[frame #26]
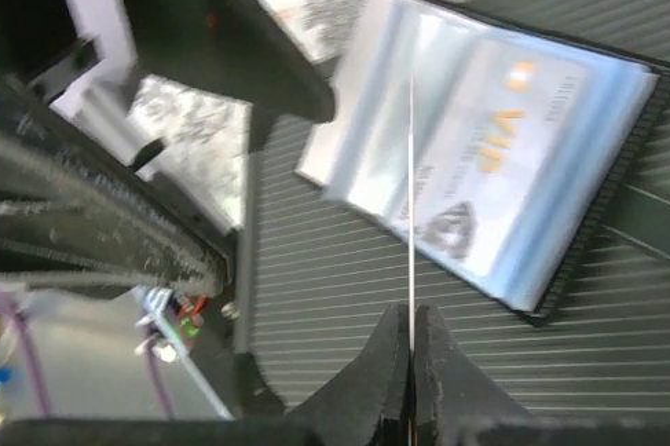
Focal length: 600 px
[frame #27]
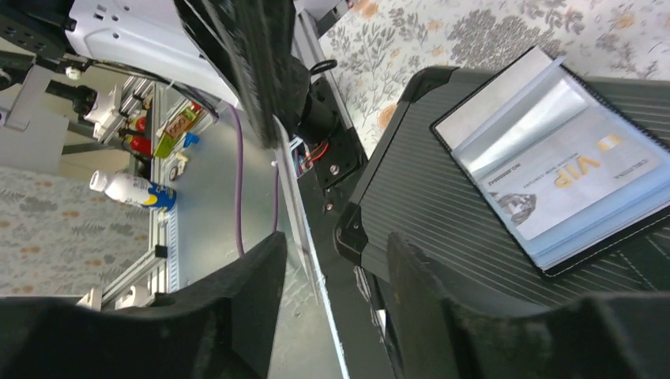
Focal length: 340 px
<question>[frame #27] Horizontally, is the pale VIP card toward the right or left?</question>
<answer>Right.</answer>
